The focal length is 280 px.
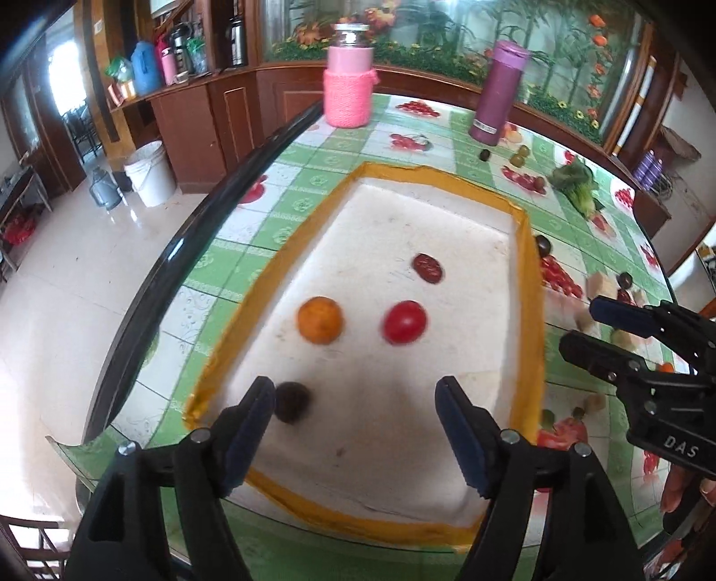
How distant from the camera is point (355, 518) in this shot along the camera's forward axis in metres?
0.112

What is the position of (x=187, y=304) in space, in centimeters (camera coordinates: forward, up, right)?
(20.3, 0.3, -14.1)

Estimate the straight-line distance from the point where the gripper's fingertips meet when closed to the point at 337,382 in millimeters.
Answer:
52

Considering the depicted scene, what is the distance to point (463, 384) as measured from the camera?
0.596 feet

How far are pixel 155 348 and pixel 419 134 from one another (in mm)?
473

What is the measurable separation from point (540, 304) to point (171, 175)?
1937mm

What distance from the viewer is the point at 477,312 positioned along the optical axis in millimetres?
214

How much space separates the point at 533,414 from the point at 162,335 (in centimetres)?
27.2

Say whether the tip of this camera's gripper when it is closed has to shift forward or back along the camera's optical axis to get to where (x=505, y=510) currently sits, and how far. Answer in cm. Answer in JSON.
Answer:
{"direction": "back", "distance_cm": 8.7}

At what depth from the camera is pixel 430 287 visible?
22.5cm

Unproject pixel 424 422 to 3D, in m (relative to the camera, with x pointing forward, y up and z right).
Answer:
(0.167, -0.076, 0.047)

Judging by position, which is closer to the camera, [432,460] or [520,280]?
[432,460]

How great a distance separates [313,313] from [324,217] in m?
0.100

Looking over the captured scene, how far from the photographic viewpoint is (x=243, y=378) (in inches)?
6.85

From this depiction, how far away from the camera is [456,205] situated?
26.6 centimetres

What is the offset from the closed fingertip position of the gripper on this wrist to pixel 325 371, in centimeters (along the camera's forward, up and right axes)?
(5.2, -0.9, -1.9)

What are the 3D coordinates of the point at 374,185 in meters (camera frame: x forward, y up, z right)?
(0.284, 0.137, 0.023)

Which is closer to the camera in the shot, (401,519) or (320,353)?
(401,519)

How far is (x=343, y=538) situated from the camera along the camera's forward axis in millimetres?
120

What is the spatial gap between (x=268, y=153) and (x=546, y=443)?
17.39 inches

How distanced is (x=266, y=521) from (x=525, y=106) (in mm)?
1488

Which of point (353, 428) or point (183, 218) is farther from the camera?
point (183, 218)

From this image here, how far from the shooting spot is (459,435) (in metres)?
0.083

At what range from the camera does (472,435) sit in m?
0.075

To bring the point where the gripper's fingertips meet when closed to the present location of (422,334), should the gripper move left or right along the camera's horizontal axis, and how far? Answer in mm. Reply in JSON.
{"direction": "right", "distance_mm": 52}

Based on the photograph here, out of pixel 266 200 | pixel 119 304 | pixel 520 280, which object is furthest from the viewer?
pixel 119 304

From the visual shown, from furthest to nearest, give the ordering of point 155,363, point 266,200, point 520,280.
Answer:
point 266,200, point 520,280, point 155,363
